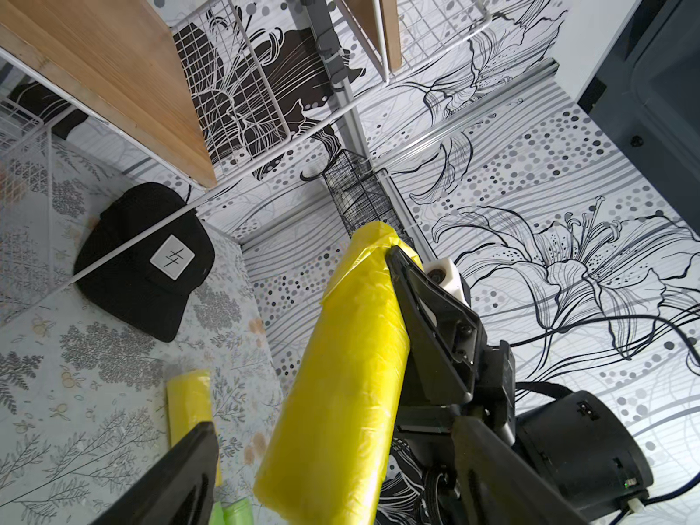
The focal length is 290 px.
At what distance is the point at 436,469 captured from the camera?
7.15 inches

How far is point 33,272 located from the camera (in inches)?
11.77

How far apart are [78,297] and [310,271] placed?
52.9cm

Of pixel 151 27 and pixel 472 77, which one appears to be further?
pixel 472 77

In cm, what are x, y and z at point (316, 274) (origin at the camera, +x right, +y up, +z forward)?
(-9.5, -3.2, 81.1)

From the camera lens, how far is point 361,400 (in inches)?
4.56

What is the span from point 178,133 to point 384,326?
0.625 ft

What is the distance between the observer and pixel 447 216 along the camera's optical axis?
75.9cm

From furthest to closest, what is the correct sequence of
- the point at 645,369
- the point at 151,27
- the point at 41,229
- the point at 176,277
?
the point at 645,369
the point at 176,277
the point at 41,229
the point at 151,27

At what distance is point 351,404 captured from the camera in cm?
11.4

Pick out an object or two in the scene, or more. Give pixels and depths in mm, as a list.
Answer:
- black cap (144, 259): 402 mm

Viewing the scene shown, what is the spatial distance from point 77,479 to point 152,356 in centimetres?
15.2

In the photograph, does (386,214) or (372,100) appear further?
(386,214)

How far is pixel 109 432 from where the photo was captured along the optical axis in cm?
30.6

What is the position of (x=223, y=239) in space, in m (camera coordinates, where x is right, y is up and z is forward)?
(-0.324, 0.056, 0.735)

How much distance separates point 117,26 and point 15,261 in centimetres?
26.4

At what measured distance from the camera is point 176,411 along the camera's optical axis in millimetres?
369

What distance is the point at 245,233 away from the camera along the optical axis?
2.771ft
